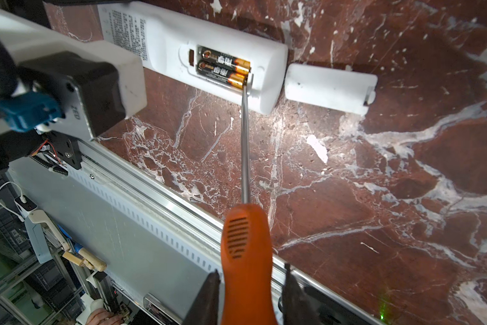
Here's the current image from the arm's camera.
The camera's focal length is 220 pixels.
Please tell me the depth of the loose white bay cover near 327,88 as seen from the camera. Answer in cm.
15.2
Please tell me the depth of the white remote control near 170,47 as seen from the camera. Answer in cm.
17.7
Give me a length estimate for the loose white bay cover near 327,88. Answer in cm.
6.2
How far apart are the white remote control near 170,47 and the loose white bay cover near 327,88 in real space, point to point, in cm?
12.8
